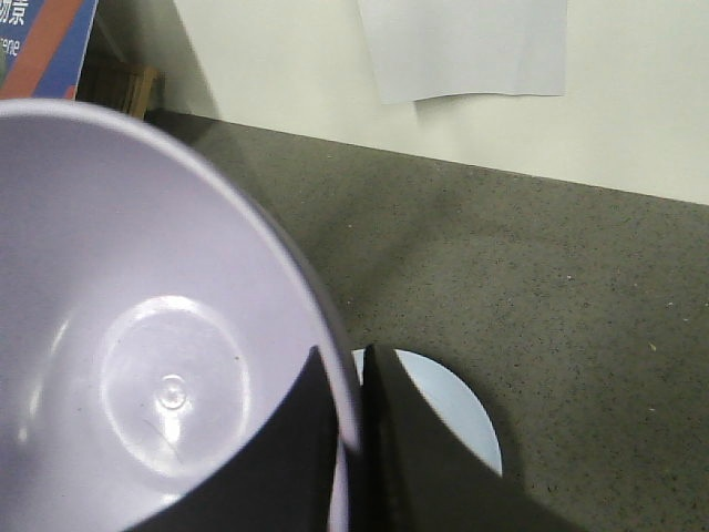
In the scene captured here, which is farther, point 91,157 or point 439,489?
point 91,157

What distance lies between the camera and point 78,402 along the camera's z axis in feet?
0.52

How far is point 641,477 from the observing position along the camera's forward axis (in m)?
0.41

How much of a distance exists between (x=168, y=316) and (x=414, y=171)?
60.8 cm

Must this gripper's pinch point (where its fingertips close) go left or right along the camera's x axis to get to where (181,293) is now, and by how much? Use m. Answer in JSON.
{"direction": "left", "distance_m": 0.050}

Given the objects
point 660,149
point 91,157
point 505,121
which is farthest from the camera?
point 505,121

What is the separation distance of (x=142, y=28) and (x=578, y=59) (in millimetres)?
723

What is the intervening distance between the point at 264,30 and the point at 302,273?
2.433 feet

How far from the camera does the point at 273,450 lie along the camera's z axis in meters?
0.07

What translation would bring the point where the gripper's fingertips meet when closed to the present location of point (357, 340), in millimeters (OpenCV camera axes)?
(0, 67, 442)

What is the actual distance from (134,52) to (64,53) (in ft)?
0.74

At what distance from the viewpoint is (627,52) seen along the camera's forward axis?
51.0 cm

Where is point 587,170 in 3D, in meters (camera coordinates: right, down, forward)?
(0.259, -0.086, 0.621)

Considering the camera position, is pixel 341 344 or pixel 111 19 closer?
pixel 341 344

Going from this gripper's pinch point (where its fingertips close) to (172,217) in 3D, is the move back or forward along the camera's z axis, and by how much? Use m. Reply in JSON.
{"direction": "forward", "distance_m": 0.020}

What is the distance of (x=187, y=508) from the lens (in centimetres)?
6.0

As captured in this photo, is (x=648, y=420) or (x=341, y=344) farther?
(x=648, y=420)

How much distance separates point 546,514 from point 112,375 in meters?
0.14

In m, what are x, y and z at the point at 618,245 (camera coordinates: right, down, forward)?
(0.265, -0.001, 0.561)

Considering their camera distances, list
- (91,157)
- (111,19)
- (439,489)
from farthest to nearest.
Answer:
(111,19), (91,157), (439,489)

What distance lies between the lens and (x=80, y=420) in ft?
0.52

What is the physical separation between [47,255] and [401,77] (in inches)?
21.59

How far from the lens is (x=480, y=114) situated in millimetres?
652

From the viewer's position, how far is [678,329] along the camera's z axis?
0.48 metres

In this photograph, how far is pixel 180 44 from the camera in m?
0.90

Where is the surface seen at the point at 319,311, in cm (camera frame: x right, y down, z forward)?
(-0.7, 1.2, 9.8)

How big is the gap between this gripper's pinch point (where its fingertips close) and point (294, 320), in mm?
25
